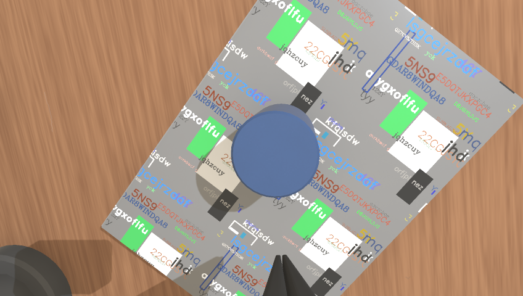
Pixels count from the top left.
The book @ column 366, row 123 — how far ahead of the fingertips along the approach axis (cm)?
Approx. 6.5 cm.
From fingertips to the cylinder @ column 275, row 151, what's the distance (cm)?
Approx. 5.3 cm.
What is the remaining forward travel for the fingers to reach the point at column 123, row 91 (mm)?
Approx. 104 mm.
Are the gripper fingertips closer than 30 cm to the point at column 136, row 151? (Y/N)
Y.
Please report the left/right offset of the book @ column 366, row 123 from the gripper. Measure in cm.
Right: 5.8 cm.
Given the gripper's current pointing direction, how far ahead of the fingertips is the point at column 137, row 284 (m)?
Approx. 0.112 m.
